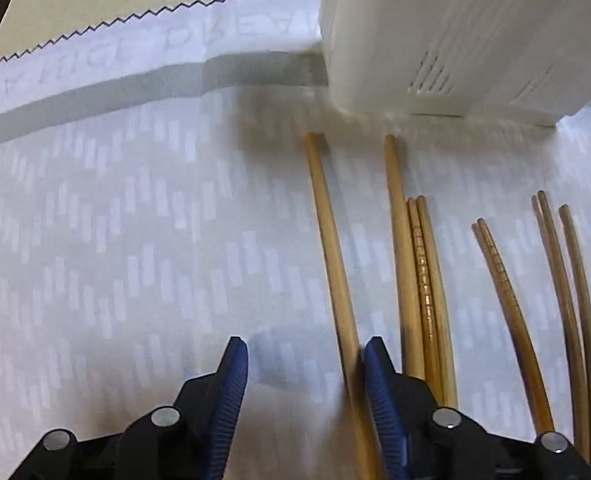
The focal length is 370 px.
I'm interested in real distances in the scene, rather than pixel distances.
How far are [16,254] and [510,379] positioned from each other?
0.223m

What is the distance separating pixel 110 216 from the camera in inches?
5.50

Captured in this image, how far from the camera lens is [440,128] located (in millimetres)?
157

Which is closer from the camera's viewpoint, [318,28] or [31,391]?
[31,391]

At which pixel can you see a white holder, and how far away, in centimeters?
(488, 14), 9.2 centimeters

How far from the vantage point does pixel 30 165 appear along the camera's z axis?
0.478 ft

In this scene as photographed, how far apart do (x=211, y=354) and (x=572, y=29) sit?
0.590 feet

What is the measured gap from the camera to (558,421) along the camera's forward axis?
121 millimetres

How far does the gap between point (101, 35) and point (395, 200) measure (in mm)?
188

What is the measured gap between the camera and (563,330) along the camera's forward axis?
0.436ft

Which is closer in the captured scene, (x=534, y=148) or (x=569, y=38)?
(x=569, y=38)

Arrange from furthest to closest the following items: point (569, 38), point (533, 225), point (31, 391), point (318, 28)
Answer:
1. point (318, 28)
2. point (533, 225)
3. point (31, 391)
4. point (569, 38)

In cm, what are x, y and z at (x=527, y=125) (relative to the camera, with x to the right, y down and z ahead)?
(12.2, -6.3, 16.2)

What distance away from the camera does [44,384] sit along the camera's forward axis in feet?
0.389

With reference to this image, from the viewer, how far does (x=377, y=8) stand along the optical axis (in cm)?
9.5

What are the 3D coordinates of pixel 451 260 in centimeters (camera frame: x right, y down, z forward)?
(6.3, 0.8, 14.0)

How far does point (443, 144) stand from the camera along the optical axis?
155mm
